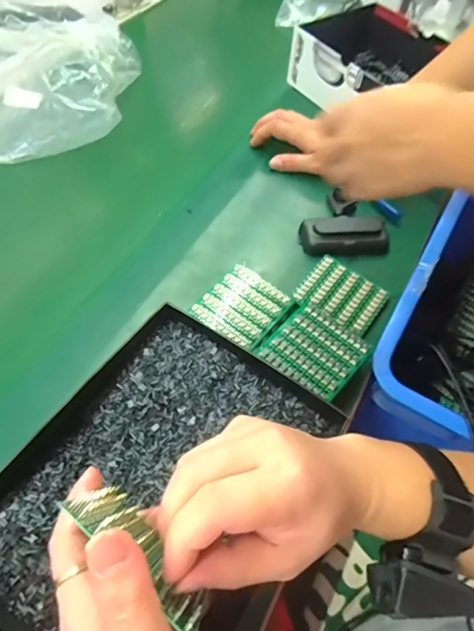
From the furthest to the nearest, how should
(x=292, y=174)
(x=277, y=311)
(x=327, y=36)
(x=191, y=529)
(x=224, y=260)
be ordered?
(x=327, y=36)
(x=292, y=174)
(x=224, y=260)
(x=277, y=311)
(x=191, y=529)

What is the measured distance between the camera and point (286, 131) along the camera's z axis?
58.7 centimetres

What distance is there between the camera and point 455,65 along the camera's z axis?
56.1 cm

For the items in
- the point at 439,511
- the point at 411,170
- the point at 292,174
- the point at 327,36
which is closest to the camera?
the point at 439,511

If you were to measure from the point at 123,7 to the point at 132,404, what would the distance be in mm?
900

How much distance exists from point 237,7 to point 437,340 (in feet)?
3.322

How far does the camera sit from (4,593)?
10.99 inches

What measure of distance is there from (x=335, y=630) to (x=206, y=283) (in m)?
0.374

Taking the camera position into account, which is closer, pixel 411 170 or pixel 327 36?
pixel 411 170

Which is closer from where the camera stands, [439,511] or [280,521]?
[280,521]

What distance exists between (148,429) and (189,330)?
89 mm

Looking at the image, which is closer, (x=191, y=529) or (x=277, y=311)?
(x=191, y=529)

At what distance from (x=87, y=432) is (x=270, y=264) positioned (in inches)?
11.02

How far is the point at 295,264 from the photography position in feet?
1.679

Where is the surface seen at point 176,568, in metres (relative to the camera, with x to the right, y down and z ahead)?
(-0.028, 0.117, 0.199)

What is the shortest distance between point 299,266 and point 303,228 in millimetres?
54

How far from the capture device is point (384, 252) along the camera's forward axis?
1.743 ft

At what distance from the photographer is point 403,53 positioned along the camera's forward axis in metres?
0.733

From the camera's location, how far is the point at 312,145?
1.873 feet

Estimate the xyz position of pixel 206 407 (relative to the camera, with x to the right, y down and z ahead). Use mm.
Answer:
(-25, 75, 350)

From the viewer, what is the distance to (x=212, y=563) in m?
0.210

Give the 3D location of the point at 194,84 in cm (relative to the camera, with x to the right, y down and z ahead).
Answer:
(-13.9, -75.5, 137.3)

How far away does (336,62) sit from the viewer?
2.037 feet
